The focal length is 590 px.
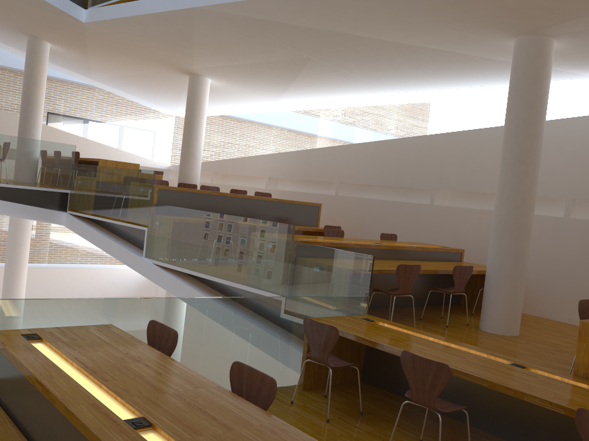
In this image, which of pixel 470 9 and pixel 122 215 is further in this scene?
pixel 122 215

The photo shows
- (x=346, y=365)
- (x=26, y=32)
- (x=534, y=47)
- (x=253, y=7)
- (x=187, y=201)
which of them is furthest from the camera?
(x=26, y=32)

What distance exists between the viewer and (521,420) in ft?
13.8

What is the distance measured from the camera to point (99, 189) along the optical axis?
365 inches

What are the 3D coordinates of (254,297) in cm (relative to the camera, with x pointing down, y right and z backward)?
(62, -32, -470)

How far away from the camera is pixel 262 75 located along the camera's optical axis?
34.8 ft

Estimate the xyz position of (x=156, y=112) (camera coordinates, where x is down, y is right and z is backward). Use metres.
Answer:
(-2.91, -3.72, -15.94)

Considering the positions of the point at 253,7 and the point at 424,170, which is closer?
the point at 253,7

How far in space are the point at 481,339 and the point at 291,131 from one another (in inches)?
291

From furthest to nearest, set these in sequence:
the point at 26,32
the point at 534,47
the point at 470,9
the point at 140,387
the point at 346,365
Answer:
the point at 26,32
the point at 534,47
the point at 470,9
the point at 346,365
the point at 140,387

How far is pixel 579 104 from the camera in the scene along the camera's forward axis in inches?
308

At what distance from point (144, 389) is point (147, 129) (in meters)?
13.8

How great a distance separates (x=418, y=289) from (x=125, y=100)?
1058 cm

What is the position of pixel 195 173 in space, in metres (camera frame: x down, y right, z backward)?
(-0.95, -1.98, -11.78)

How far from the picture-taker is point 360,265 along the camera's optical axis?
5.53m

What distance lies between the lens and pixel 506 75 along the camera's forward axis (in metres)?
8.14

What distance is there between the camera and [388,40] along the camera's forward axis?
7573mm

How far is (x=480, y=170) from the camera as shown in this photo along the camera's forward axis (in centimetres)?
878

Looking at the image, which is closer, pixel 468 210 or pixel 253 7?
pixel 253 7

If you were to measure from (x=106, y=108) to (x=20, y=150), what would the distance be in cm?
588

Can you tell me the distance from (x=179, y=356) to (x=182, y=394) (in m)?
1.62

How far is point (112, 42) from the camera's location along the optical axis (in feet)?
35.2

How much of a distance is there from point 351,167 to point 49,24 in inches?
238
